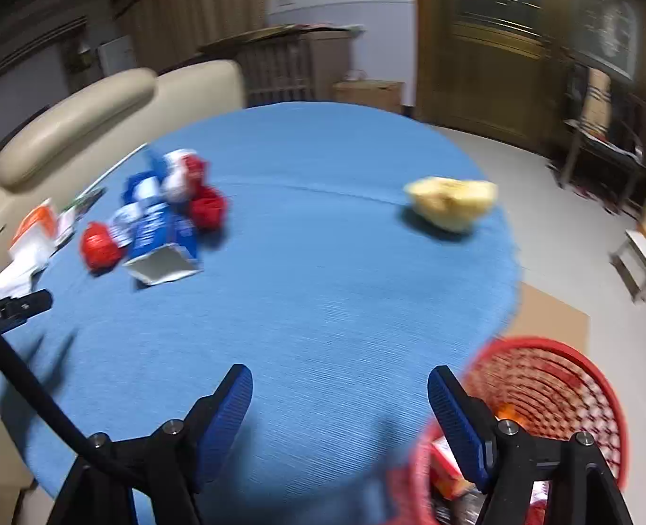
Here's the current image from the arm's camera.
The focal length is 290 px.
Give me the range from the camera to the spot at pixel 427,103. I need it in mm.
Somewhere near 2129 mm.

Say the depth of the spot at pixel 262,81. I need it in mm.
Looks like 1948 mm.

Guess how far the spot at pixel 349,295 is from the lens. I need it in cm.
Depth: 22.1 cm.

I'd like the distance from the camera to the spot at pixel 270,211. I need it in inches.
The camera is 12.4 in from the spot at pixel 270,211.

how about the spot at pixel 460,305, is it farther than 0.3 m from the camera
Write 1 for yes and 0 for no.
0

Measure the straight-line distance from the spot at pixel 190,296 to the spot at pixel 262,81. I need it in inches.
Close to 89.9 in.

